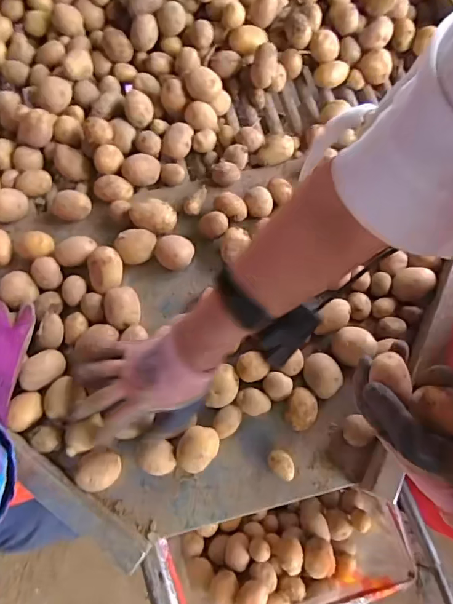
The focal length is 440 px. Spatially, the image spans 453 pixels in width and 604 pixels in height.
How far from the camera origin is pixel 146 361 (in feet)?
1.477

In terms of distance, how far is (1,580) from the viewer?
1098 mm

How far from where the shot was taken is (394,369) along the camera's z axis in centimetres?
40.3

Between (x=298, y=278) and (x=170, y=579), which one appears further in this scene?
(x=170, y=579)

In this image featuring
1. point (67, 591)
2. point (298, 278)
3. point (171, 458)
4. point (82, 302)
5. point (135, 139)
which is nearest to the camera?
point (298, 278)

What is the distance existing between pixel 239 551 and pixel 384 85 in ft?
2.433

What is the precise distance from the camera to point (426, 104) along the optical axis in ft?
0.791

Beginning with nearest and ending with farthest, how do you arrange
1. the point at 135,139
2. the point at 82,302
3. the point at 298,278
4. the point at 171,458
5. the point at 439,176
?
the point at 439,176, the point at 298,278, the point at 171,458, the point at 82,302, the point at 135,139

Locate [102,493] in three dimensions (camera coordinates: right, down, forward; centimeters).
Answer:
(-13.9, 21.5, 49.5)

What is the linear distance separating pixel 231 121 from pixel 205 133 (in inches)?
3.19

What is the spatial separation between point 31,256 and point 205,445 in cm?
32.6

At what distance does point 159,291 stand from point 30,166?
25.3cm

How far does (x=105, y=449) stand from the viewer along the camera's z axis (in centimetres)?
48.9

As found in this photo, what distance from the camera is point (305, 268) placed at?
0.356 metres

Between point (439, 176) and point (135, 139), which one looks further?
point (135, 139)

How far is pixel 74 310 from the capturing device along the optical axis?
556 millimetres

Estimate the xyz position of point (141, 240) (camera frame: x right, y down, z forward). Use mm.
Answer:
(-106, -78, 554)

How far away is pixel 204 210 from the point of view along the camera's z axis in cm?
60.3

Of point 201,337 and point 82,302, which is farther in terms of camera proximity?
point 82,302

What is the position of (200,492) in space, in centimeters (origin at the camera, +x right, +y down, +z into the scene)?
(-2.9, 21.6, 49.9)

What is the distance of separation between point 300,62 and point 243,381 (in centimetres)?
48.2

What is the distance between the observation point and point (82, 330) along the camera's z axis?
0.541 m

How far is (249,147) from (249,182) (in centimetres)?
4.8
